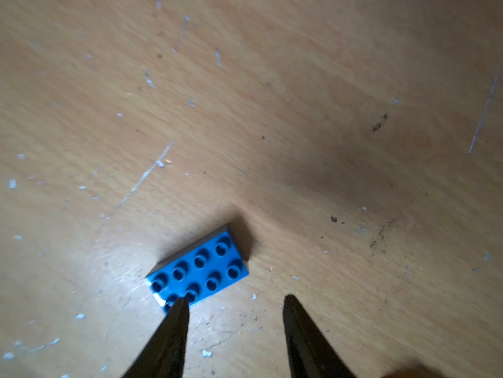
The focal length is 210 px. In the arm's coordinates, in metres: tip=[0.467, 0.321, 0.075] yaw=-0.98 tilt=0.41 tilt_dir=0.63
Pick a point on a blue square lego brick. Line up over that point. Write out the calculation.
Blue square lego brick: pixel (206, 266)
Spot straight below the gripper: (232, 268)
Offset right in the image ≈ -0.017 m
Offset up in the image ≈ -0.001 m
Image right, in the arm's axes = (cos(yaw), sin(yaw)) = (cos(-0.98), sin(-0.98)) = (0.557, -0.830)
Image up, in the arm's axes = (-sin(yaw), cos(yaw)) = (0.830, 0.557)
Move = offset right × image right + offset up × image up = -0.017 × (0.557, -0.830) + (-0.001) × (0.830, 0.557) = (-0.010, 0.014) m
New position = tip + move = (0.467, 0.321) + (-0.010, 0.014) = (0.457, 0.335) m
Distance to move = √((-0.010)² + 0.014²) = 0.017 m
Lined up to begin with (within 0.02 m)? 0.017 < 0.02, so yes
